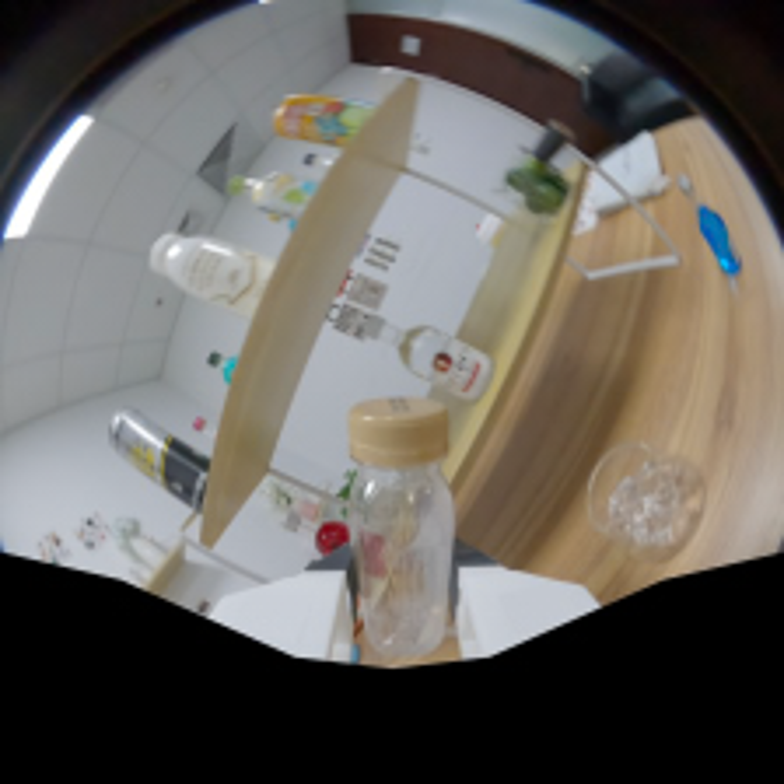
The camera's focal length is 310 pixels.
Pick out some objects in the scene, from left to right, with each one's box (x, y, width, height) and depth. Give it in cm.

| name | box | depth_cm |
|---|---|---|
| black and yellow can | [108, 410, 102, 101] | 21.9 |
| white plastic bottle | [150, 234, 126, 84] | 18.8 |
| wooden shelf | [200, 80, 220, 466] | 23.0 |
| clear bottle with green cap | [228, 172, 90, 56] | 18.4 |
| red apple | [315, 522, 35, 34] | 24.2 |

